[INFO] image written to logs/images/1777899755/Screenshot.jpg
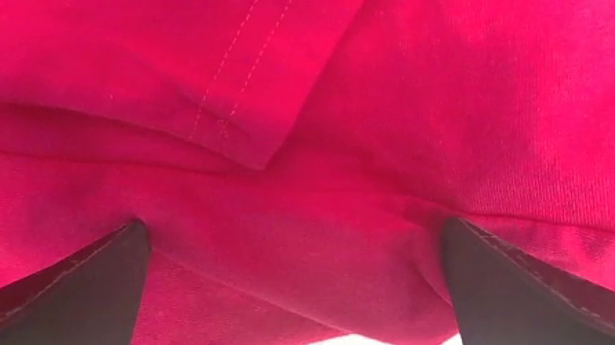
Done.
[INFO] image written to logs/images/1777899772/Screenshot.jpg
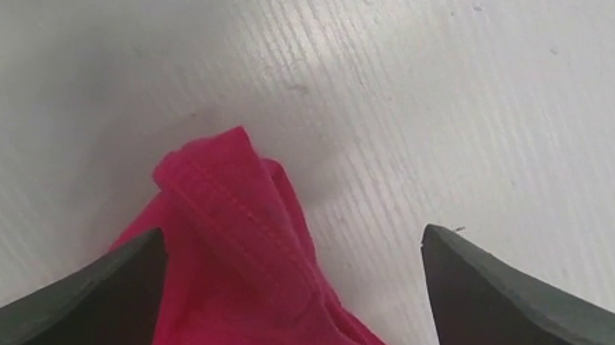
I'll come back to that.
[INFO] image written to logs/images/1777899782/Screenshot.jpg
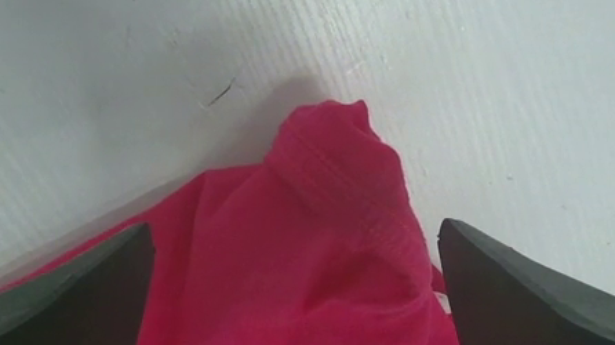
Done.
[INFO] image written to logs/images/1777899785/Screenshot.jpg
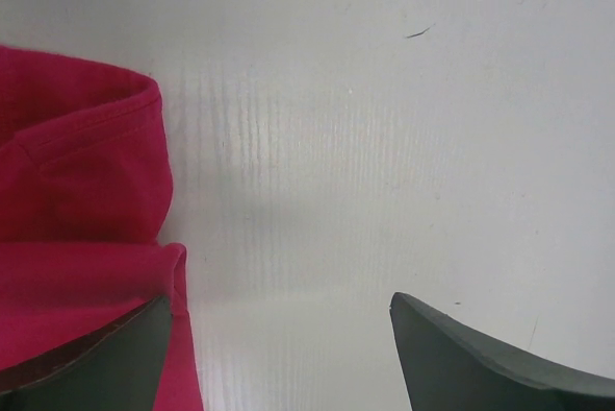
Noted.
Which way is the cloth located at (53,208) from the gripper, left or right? left
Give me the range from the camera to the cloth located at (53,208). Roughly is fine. 161mm
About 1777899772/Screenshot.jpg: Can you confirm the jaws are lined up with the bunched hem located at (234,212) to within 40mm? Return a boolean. true
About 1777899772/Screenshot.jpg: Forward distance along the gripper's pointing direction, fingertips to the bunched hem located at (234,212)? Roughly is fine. 9mm
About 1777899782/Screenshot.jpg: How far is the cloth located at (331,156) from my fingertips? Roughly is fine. 39mm
